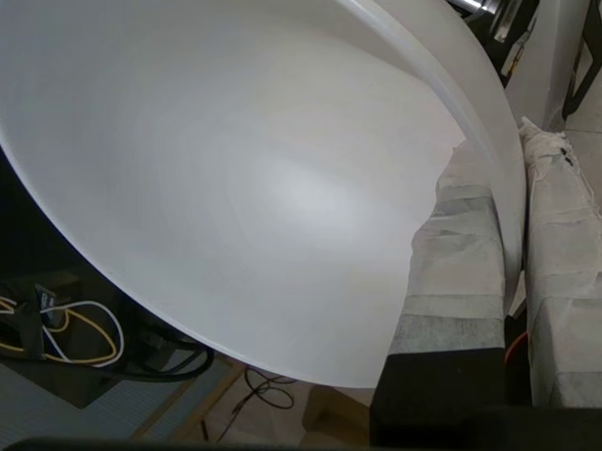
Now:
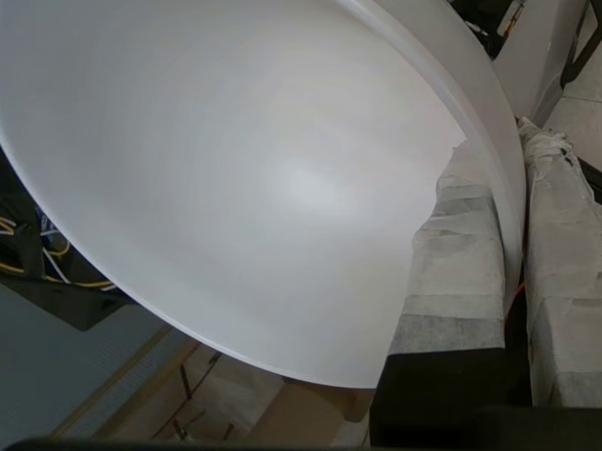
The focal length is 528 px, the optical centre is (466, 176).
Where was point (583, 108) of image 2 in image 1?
[585, 139]
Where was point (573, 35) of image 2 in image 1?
[571, 71]
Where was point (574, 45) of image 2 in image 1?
[573, 80]
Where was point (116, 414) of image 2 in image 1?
out of view
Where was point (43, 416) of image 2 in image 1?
out of view
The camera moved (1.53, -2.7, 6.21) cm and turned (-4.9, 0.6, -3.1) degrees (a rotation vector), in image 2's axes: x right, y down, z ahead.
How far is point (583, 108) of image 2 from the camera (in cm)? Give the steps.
Same point in image 1: (585, 139)
Lens distortion: small
Corrected for the turn = (585, 139) rotated by (4.9, -0.6, 3.1) degrees = (583, 100)
Parallax in y = 100 - 108 = -8 px, too small to triangulate
Estimated depth ≈ 118.0 cm
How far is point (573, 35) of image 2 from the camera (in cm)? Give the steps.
Same point in image 1: (571, 71)
Lens distortion: small
Corrected for the turn = (571, 71) rotated by (4.9, -0.6, 3.1) degrees = (574, 29)
Parallax in y = 29 - 35 = -6 px, too small to triangulate
Estimated depth ≈ 87.8 cm
